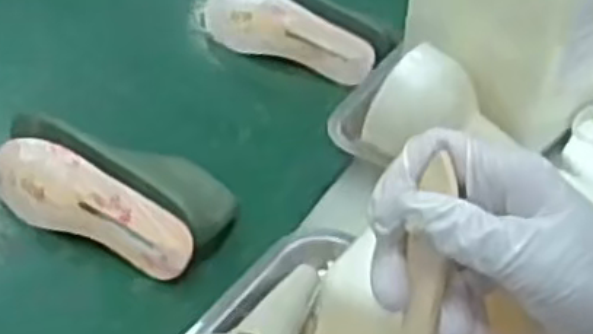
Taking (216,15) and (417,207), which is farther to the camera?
(216,15)

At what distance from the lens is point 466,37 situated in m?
0.709

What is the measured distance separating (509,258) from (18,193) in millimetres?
501

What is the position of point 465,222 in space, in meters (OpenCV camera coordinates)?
(0.064, 0.021, 0.351)

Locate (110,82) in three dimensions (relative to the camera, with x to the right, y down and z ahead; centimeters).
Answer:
(-19.0, -8.6, 95.7)

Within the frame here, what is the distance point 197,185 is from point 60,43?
342 mm

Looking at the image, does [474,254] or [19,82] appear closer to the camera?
[474,254]

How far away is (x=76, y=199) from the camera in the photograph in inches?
28.37

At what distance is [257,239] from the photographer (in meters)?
0.729

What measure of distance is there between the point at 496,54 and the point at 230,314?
0.288 metres

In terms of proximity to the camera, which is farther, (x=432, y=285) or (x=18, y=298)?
(x=18, y=298)

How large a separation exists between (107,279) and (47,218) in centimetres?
7.4

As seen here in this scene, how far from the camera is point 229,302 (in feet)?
1.944

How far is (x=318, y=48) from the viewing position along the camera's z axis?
924 mm

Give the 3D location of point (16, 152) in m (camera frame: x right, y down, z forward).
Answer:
(-0.220, -0.012, 0.743)

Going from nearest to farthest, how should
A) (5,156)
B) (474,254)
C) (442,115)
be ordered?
(474,254)
(442,115)
(5,156)

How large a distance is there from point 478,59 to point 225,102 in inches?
11.30

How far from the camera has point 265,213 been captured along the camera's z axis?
0.751 metres

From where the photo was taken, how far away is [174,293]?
0.688 m

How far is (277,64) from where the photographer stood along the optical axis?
37.47 inches

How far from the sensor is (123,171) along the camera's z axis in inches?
27.91

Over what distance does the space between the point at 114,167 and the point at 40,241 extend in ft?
0.291

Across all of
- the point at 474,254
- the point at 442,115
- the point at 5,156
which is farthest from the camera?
the point at 5,156
